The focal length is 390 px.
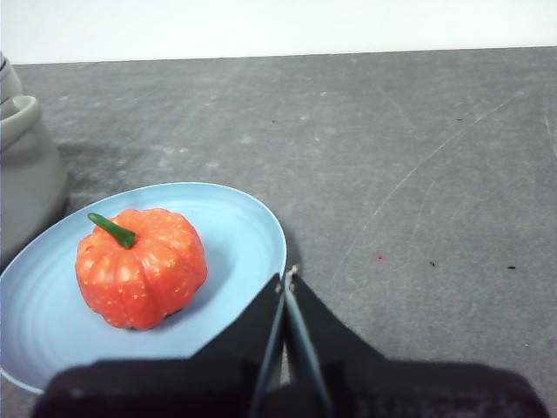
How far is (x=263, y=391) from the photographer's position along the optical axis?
0.274 feet

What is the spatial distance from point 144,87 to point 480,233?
568 millimetres

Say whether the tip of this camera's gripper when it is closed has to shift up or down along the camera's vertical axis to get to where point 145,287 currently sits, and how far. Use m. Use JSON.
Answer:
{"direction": "down", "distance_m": 0.021}

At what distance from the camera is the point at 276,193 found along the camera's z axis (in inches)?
14.81

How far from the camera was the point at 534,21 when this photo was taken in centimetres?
63.8

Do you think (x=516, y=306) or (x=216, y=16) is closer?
(x=516, y=306)

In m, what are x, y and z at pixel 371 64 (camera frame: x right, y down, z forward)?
(0.143, -0.241, 0.660)

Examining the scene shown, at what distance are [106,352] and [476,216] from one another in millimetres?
292

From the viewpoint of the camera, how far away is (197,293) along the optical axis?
282 millimetres

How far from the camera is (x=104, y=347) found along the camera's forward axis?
0.251 meters

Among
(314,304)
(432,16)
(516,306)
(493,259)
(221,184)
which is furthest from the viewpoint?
(432,16)

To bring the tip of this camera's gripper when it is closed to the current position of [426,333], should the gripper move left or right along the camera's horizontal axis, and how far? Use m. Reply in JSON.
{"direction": "right", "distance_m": 0.086}

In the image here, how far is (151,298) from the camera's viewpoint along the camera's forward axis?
9.29 inches

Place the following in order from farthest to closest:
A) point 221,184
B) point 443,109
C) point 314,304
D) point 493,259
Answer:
1. point 443,109
2. point 221,184
3. point 493,259
4. point 314,304

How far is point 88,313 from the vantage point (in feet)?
0.896

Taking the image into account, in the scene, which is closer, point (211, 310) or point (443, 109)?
point (211, 310)

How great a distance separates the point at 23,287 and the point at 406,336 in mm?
267

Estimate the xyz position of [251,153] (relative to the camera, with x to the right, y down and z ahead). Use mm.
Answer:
(-39, -61, 444)

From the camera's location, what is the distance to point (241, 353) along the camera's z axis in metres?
0.080

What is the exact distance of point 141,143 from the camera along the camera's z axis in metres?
0.488

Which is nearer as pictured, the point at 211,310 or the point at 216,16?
the point at 211,310

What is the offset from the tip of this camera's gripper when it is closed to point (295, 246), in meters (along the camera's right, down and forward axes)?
(0.008, 0.006, 0.182)

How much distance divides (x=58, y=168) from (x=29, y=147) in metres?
0.053

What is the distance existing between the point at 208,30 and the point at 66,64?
1.039ft

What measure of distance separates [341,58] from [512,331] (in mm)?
571

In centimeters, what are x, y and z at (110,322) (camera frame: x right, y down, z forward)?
(-11.0, 7.2, 24.7)

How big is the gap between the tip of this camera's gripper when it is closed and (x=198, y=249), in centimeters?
13.8
